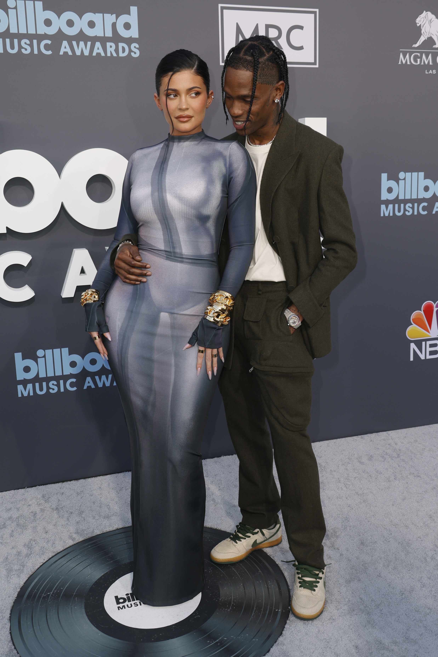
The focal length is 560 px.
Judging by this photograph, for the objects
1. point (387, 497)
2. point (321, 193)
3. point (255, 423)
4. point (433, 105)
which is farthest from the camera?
point (433, 105)

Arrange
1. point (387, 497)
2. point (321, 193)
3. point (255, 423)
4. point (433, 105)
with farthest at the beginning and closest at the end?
point (433, 105), point (387, 497), point (255, 423), point (321, 193)

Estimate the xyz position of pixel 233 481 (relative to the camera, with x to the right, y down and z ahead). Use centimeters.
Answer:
(7, 71, 263)

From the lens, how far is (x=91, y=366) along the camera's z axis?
2.66 m

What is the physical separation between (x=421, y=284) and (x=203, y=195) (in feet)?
6.15

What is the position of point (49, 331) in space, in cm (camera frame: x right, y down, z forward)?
(-77, 1, 257)

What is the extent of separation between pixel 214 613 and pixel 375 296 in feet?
6.04

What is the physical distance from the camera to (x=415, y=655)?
1.61 metres

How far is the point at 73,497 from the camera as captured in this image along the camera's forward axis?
254cm

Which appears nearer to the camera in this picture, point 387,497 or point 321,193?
point 321,193

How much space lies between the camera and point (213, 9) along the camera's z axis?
2510mm

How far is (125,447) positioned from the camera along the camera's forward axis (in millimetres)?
2764

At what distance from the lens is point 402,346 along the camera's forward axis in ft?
10.2

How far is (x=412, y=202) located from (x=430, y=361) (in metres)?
0.89

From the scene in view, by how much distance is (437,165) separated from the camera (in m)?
2.96

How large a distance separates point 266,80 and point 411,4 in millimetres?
1650

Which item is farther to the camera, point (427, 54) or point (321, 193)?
point (427, 54)

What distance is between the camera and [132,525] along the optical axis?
6.02ft

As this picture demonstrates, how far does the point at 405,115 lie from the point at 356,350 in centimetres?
123

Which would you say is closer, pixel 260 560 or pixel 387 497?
pixel 260 560

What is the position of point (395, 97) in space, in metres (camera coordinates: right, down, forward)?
(0.89, -1.16, 2.84)

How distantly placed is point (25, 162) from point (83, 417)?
1.18 meters

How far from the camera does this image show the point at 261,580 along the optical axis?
1.95 metres
